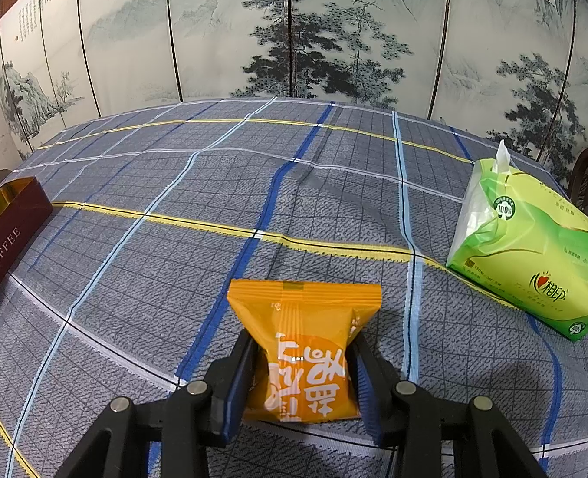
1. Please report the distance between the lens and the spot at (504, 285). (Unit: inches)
4.9 inches
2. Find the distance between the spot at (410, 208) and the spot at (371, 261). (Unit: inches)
3.1 inches
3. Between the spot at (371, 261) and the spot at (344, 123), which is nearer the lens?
the spot at (371, 261)
